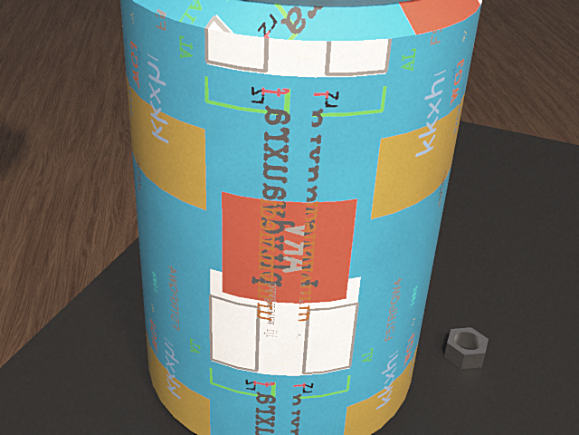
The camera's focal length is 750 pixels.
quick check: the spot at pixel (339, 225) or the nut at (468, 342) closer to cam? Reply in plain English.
I'd say the spot at pixel (339, 225).

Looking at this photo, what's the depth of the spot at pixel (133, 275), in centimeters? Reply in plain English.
28.5 centimetres from the camera.

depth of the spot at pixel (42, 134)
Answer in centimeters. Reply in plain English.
Somewhere near 140.9 centimetres.

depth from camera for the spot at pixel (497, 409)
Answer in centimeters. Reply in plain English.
It's about 23.7 centimetres away.

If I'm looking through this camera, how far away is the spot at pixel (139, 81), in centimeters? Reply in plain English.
16.9 centimetres.

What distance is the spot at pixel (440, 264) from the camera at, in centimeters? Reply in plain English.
I'd say 30.1 centimetres.

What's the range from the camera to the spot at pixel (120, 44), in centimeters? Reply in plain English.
About 182.1 centimetres from the camera.

